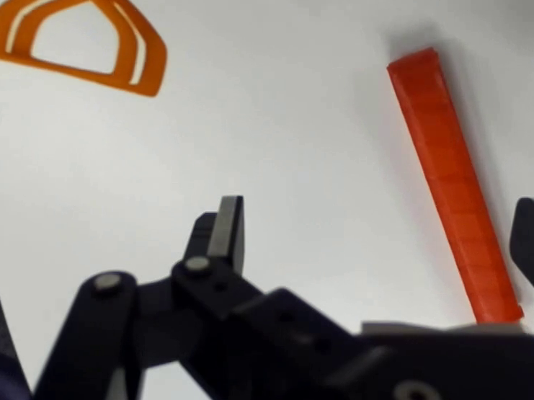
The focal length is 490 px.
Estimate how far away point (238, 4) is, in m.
0.22
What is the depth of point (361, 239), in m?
0.24
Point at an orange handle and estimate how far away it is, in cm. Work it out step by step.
Location: (416, 73)
Endpoints: (432, 197), (477, 182)
Size in the image = sqrt((477 - 432)**2 + (197 - 182)**2) = 47 px
Physical size ~ 2.0 cm
Depth = focal length * physical size / size in the image = 490 * 2.0 / 47 = 20.9 cm
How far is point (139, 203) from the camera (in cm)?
26.5
